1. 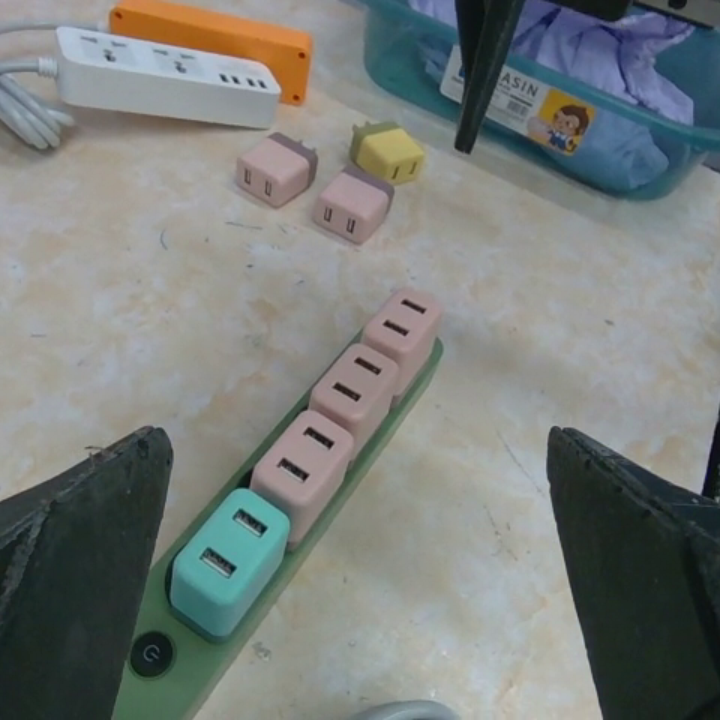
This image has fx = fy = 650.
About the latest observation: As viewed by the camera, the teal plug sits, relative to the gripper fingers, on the left.
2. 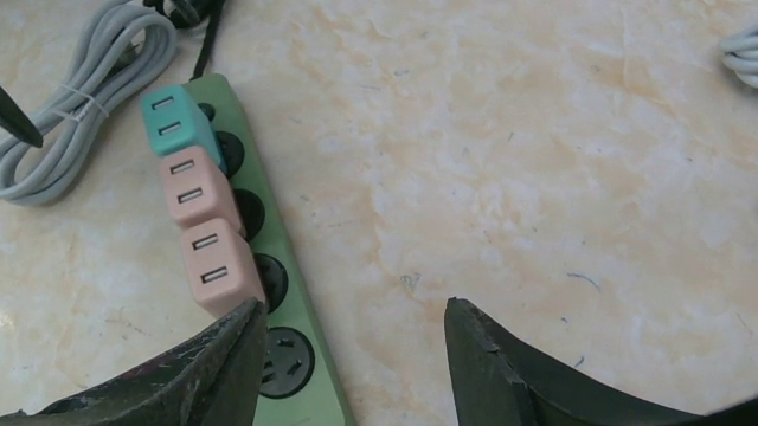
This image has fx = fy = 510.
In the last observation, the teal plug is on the left.
